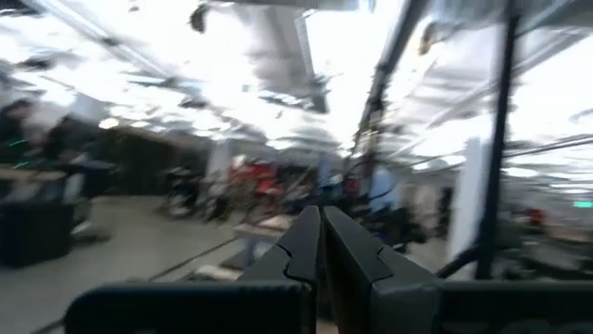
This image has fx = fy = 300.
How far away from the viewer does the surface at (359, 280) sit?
0.07 meters

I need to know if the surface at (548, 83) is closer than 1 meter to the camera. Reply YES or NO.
NO

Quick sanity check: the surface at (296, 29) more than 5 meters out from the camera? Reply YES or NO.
NO

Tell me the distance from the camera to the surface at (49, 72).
4.78 meters

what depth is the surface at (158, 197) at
6.02 meters

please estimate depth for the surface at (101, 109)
5.06 meters

